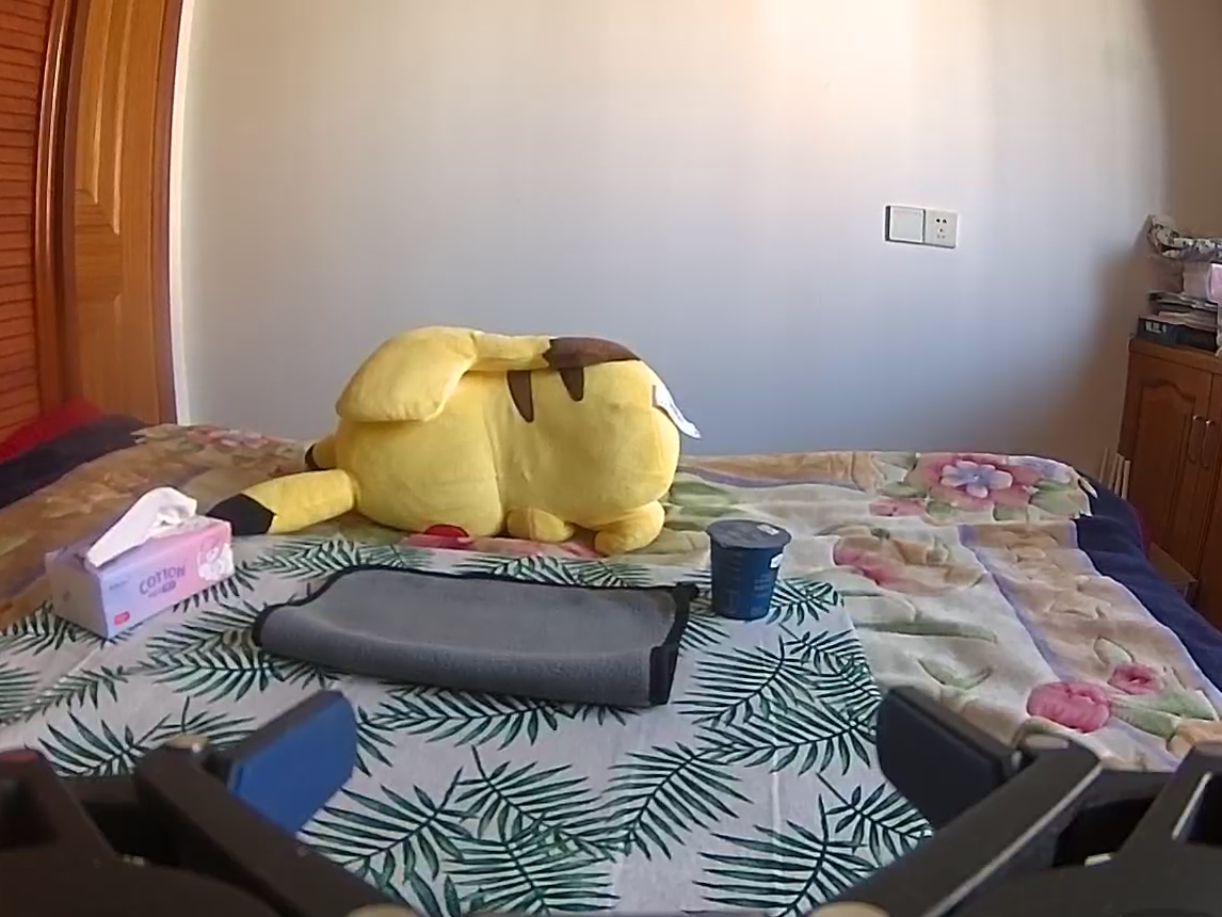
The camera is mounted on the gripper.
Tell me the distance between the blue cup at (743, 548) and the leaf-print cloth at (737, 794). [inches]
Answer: About 9.4 in.
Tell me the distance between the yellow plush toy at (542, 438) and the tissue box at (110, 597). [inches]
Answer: About 18.1 in.
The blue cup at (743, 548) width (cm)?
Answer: About 5.3 cm.
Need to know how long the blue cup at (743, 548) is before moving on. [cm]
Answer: About 8.0 cm.
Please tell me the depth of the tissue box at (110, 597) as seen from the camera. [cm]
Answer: About 51.0 cm.
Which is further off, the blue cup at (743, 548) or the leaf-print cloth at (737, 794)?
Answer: The blue cup.
